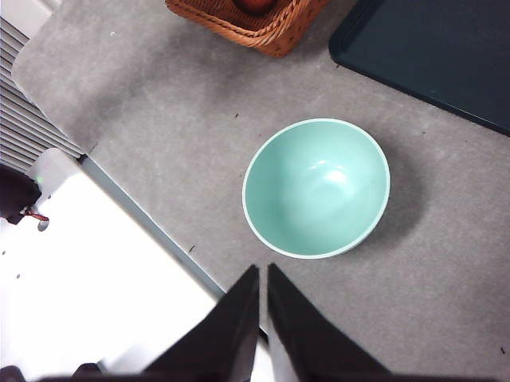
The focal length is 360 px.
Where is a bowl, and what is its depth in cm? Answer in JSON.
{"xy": [316, 188], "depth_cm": 33.6}
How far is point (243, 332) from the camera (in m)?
0.084
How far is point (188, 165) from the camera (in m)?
0.411
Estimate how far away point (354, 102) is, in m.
0.361
